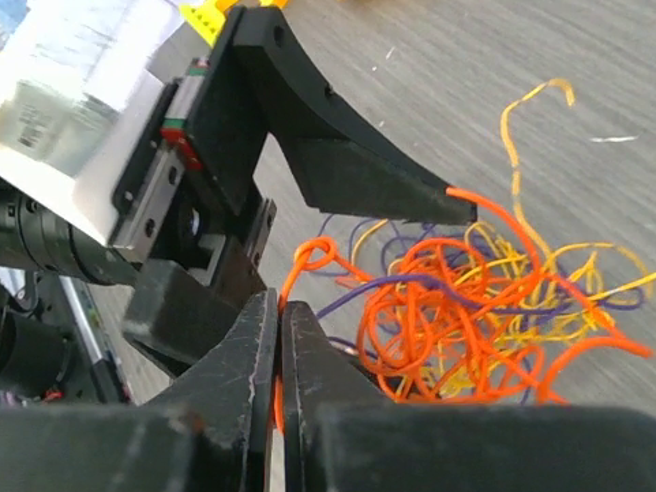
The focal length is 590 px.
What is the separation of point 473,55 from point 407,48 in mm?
57

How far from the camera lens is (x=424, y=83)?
45.0 centimetres

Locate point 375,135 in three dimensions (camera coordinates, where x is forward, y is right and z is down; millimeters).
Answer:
(233, 18, -43)

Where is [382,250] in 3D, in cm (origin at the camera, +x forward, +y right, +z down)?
(41.1, 3.7, 0.3)

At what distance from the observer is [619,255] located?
13.53 inches

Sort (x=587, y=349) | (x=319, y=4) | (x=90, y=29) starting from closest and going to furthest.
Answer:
(x=90, y=29), (x=587, y=349), (x=319, y=4)

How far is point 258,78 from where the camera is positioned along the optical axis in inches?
8.19

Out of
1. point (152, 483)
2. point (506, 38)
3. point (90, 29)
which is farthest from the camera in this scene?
point (506, 38)

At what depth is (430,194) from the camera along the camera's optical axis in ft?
0.790

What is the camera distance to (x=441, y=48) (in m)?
0.456

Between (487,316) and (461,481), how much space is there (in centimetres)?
33.5

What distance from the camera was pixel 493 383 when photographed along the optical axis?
0.344 meters

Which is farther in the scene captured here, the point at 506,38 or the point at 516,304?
the point at 506,38

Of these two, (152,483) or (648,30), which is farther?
(648,30)

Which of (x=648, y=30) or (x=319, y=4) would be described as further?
(x=319, y=4)

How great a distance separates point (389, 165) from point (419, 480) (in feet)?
0.675

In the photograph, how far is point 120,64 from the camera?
0.133 metres

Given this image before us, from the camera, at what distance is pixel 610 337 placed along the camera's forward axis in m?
0.329

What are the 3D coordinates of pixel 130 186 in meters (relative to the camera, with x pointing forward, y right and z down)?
(0.176, -0.061, -0.018)

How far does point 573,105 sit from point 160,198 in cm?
30.7

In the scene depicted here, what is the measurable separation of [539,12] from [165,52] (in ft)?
1.236

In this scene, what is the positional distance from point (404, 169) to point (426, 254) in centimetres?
16.1

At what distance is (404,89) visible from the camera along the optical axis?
0.457m
